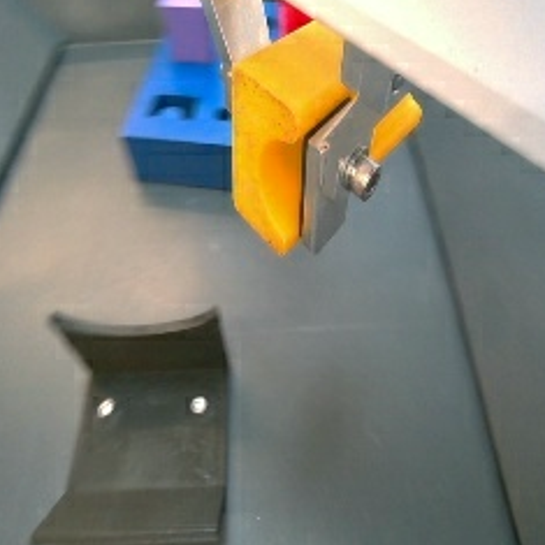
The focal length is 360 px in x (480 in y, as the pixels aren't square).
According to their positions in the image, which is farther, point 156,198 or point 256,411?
point 156,198

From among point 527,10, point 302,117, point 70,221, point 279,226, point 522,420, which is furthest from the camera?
point 70,221

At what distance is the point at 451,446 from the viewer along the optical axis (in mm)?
282

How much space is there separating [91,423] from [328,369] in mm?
196

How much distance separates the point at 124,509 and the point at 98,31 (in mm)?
532

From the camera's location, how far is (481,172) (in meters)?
0.347

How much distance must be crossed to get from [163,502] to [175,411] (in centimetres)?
5.3

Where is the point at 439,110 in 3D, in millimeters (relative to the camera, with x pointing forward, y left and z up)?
(409, -191, 139)

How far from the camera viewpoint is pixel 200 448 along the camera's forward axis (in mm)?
279

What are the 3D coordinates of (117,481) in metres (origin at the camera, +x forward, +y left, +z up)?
(0.270, 0.116, -0.117)

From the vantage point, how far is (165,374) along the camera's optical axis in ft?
1.003

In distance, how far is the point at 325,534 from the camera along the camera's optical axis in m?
0.258

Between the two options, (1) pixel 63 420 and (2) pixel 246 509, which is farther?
(1) pixel 63 420

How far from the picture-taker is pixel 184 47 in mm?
427

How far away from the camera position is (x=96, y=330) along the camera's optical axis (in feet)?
0.870

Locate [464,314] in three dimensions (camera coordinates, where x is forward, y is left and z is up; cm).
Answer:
(32.1, -17.1, -2.8)

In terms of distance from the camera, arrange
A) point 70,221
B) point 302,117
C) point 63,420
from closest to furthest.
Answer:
point 302,117 → point 63,420 → point 70,221

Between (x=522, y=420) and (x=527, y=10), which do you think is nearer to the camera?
(x=527, y=10)

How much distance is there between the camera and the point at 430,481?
0.272 metres

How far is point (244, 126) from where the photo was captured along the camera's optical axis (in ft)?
0.398

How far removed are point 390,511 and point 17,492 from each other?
0.921 feet

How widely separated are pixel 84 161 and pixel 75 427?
25.3 cm

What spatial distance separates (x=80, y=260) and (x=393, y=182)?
344mm
